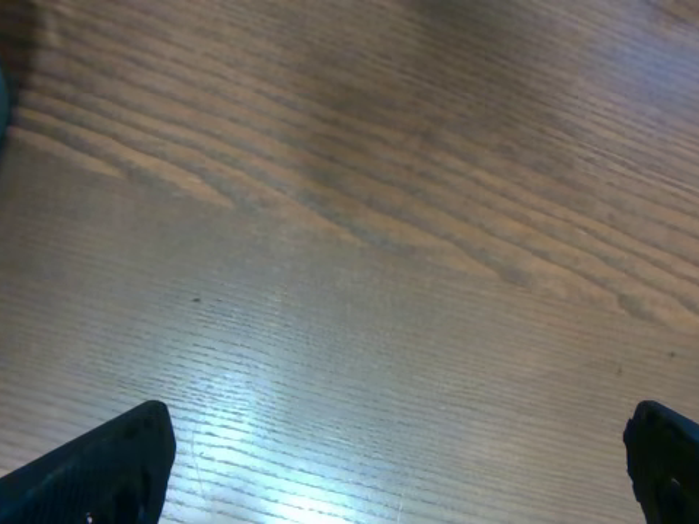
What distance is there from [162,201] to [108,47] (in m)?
0.088

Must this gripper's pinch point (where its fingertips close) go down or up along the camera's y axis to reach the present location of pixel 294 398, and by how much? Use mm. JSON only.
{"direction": "down", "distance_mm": 44}

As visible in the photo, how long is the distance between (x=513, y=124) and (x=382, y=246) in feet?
0.360

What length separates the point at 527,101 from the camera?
0.280 metres

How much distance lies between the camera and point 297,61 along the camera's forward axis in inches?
10.74

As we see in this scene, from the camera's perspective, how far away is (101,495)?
0.083 m

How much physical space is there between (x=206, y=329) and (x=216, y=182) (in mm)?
82

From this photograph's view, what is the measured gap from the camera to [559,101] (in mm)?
281

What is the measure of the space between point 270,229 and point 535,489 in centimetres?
22.8

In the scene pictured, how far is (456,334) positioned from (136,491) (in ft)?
0.707

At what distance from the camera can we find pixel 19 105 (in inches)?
10.48

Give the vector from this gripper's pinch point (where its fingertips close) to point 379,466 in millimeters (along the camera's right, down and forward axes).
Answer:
(10, 87, 184)

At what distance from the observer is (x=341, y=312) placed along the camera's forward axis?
27.7 cm

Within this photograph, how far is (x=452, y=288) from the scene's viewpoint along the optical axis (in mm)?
280

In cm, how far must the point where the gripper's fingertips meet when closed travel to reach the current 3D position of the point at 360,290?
18.3

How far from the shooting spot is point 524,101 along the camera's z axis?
28.0 centimetres

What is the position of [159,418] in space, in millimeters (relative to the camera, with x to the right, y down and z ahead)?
(-38, 32, 99)

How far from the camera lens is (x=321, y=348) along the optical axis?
27.6 centimetres

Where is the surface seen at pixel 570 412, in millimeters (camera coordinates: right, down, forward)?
(139, 95, 284)

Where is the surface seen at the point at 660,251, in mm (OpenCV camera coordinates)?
(201, -7, 286)

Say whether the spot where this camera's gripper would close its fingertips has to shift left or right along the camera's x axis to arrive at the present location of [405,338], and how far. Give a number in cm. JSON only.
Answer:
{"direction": "right", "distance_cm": 2.5}

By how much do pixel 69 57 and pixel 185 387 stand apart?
18.9 cm
